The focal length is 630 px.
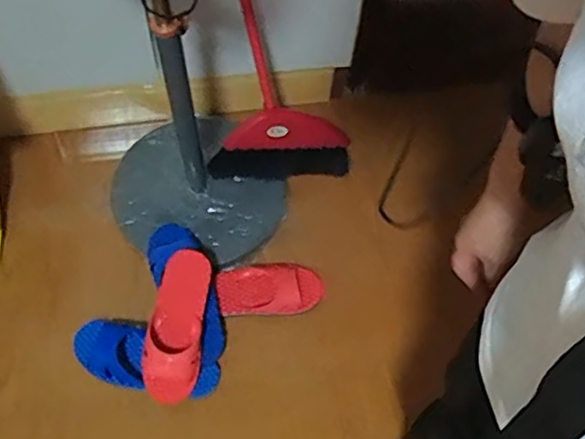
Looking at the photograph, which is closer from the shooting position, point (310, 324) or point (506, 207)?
point (506, 207)

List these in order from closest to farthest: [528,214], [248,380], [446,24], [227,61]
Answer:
[528,214] → [248,380] → [227,61] → [446,24]

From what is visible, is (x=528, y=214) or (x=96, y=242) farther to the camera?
(x=96, y=242)

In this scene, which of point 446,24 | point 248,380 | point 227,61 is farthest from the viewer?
point 446,24

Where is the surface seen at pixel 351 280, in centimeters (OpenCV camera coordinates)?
(11.7, 12.1, 125.1)

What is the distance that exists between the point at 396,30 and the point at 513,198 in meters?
1.213

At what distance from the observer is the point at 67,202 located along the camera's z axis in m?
1.360

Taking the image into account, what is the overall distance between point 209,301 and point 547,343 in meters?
0.780

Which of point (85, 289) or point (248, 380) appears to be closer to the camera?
point (248, 380)

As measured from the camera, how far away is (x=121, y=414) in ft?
3.657

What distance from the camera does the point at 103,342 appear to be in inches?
42.42

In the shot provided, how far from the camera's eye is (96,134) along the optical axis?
1.349 metres

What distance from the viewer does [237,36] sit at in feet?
3.966

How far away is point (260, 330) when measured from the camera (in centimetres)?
117.5

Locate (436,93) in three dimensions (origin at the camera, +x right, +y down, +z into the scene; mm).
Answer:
(374, -327, 1644)

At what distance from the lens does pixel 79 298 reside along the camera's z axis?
4.078 ft

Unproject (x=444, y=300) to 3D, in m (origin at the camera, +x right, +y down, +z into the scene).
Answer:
(0.300, 0.160, 1.256)

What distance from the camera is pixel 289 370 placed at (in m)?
1.157

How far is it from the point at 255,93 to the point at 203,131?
13.5cm

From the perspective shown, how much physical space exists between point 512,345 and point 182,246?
770 mm

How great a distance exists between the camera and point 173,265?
1105mm

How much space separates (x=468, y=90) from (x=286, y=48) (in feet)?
2.228

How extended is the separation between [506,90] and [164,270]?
1075 millimetres
